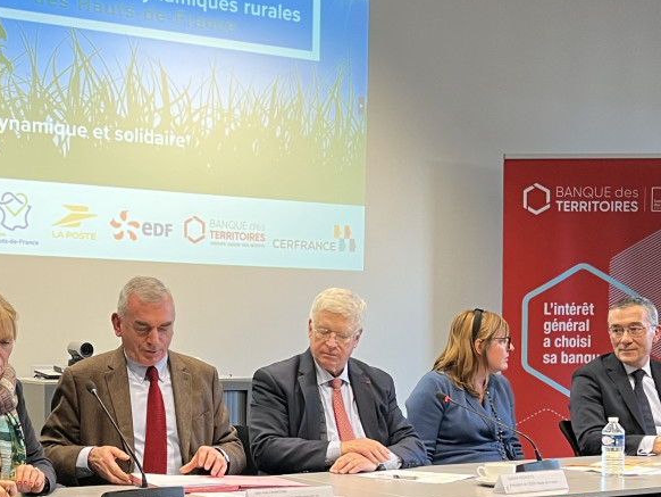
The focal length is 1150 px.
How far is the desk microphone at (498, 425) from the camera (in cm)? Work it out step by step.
Edge pixels: (442, 392), (555, 468)
True size across the view ~ 40.2 cm
Apparent size = sqrt((555 - 442)**2 + (468 - 392)**2) = 136 px
Distance from the camera = focal length * true size / apparent size = 1150 * 40.2 / 136 = 339.9 cm
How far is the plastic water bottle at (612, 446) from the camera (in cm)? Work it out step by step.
Edge pixels: (613, 417), (613, 474)
True size across the view ~ 18.2 cm
Apparent size = 474 - 417 = 57 px
Distance from the camera = focal length * true size / apparent size = 1150 * 18.2 / 57 = 367.2 cm
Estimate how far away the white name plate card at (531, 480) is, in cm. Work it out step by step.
Edge pixels: (493, 487), (567, 481)
True size across the view ~ 19.6 cm
Apparent size = sqrt((567 - 493)**2 + (487 - 481)**2) = 74 px
Distance from the camera = focal length * true size / apparent size = 1150 * 19.6 / 74 = 304.6 cm
